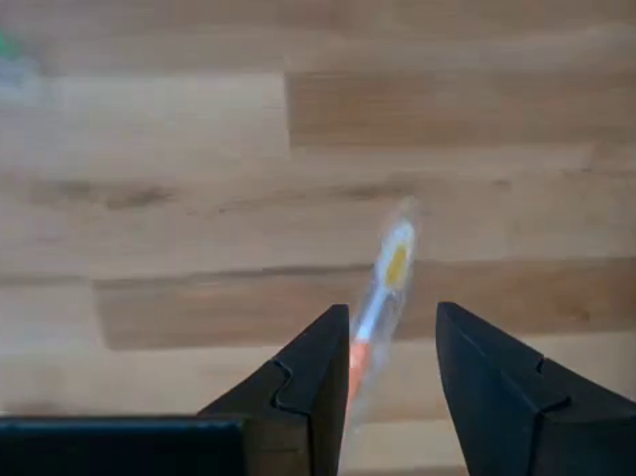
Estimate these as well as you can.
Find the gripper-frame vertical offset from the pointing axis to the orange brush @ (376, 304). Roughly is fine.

down: 2 in

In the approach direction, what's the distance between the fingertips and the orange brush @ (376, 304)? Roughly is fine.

4 in

